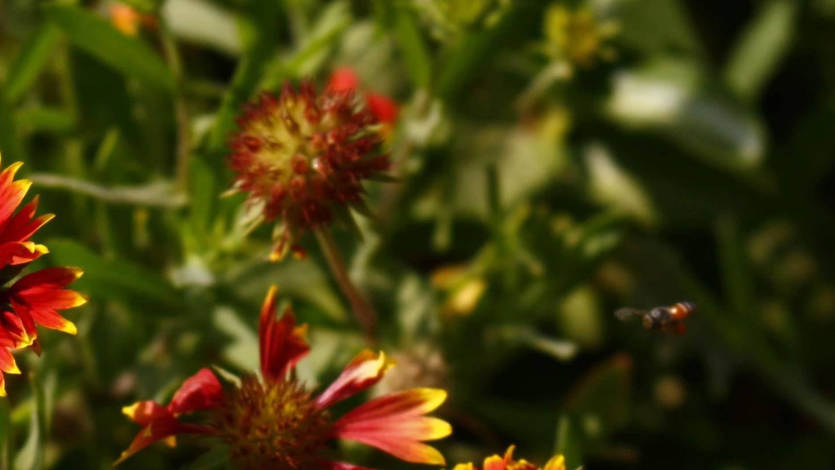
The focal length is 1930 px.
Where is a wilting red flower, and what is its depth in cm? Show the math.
Position in the image: (291, 457)
Edge pixels: (119, 461), (449, 430)
Size in pixels = √((449 - 119)² + (461 - 430)²) = 331 px
Real size ≈ 5.9 cm
Depth = focal length · real size / size in pixels = 1930 · 5.9 / 331 = 34.4 cm
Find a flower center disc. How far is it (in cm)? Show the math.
Position in the image: (272, 430)
Edge pixels: (225, 400), (318, 455)
Size in pixels = √((318 - 225)² + (455 - 400)²) = 108 px
Real size ≈ 1.9 cm
Depth = focal length · real size / size in pixels = 1930 · 1.9 / 108 = 34.0 cm
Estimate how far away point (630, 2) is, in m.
0.511
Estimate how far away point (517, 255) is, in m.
0.418
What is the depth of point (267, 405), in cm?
34.3
